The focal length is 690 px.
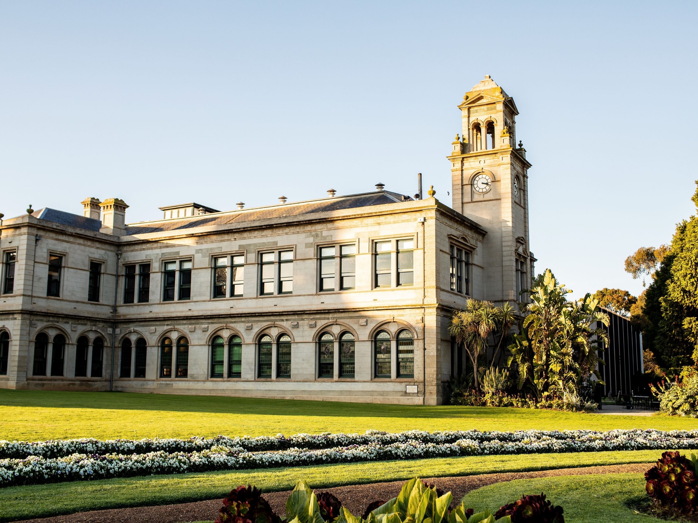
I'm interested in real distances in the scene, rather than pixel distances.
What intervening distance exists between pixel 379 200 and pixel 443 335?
866 centimetres

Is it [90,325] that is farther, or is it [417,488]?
[90,325]

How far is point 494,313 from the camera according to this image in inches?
1225

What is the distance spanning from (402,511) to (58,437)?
12380mm

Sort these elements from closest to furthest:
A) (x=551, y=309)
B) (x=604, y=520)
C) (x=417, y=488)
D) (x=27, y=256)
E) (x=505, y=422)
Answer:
(x=417, y=488) < (x=604, y=520) < (x=505, y=422) < (x=551, y=309) < (x=27, y=256)

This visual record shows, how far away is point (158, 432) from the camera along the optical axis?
15790 mm

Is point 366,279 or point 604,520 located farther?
point 366,279

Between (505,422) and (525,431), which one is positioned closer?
(525,431)

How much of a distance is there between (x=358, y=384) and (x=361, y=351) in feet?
5.23

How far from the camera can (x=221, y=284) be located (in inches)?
1511

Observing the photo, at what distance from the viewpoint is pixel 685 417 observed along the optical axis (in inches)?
1055

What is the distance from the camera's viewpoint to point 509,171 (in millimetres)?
37359

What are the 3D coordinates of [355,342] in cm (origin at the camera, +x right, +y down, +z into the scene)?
(34, 397, 3390)

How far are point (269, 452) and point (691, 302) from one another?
2421cm

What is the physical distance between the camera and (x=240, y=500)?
5.13 meters

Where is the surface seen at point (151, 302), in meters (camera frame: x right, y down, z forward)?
(-11.43, 2.37, 40.00)

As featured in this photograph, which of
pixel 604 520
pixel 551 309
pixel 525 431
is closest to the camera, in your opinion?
pixel 604 520

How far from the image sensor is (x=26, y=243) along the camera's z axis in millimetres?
36501

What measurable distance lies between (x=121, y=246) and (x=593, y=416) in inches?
1120

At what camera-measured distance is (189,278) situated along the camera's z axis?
39.5 meters

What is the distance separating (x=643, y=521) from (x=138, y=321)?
115 feet

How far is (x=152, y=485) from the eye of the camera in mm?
10493

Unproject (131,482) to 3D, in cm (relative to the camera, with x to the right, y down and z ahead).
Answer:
(-340, 346, 1083)
